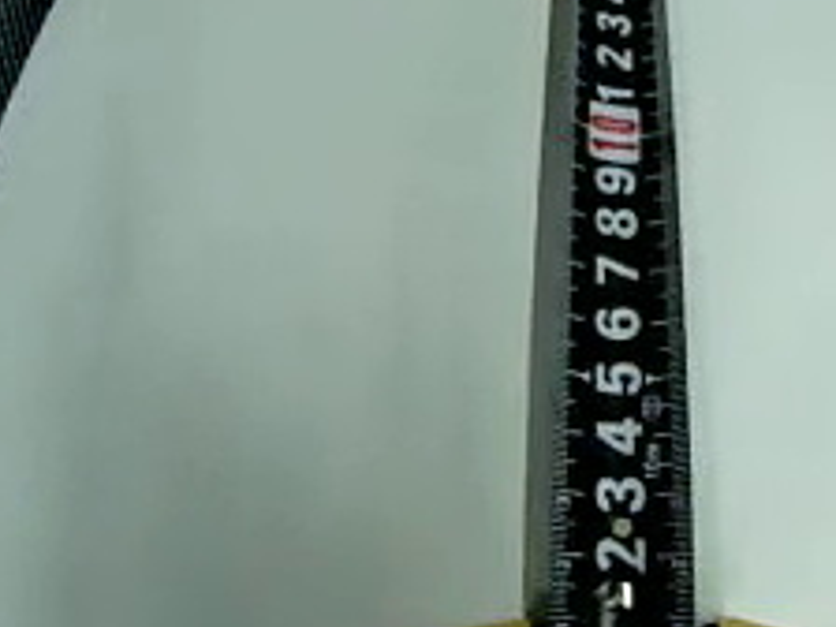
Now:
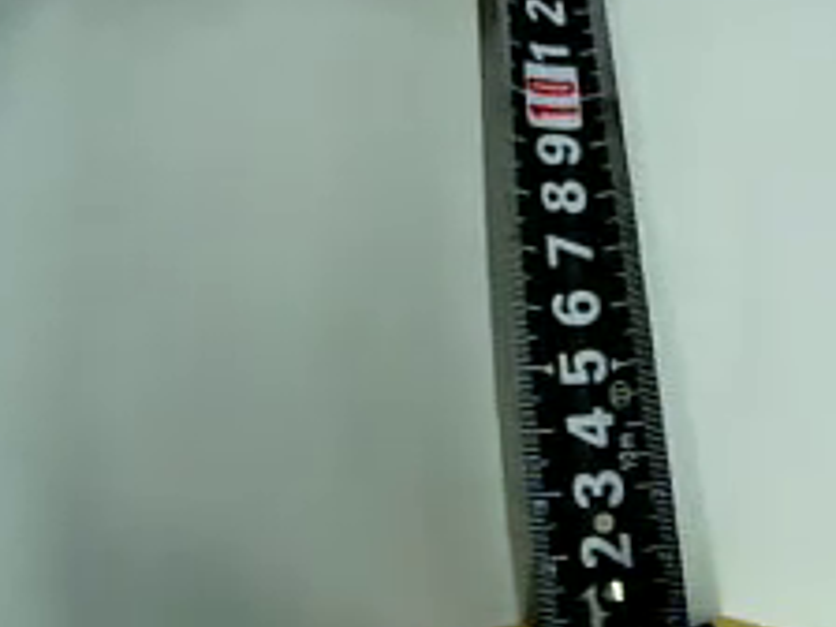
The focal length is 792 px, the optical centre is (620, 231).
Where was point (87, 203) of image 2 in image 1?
[183, 45]
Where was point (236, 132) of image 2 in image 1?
[327, 2]
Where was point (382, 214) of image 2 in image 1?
[441, 67]
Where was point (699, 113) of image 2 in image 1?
[715, 23]
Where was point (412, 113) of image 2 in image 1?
[478, 0]
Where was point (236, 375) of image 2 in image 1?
[289, 177]
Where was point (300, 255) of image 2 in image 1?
[365, 91]
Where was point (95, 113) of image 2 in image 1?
out of view
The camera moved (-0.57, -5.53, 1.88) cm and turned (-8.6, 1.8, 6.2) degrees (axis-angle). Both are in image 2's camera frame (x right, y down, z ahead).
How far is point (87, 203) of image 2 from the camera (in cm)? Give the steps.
Same point in image 1: (183, 45)
Lens distortion: too large to triangulate
Estimated depth ≈ 14.8 cm
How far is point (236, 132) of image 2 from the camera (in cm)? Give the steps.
Same point in image 1: (327, 2)
Lens distortion: too large to triangulate
Estimated depth ≈ 15.3 cm
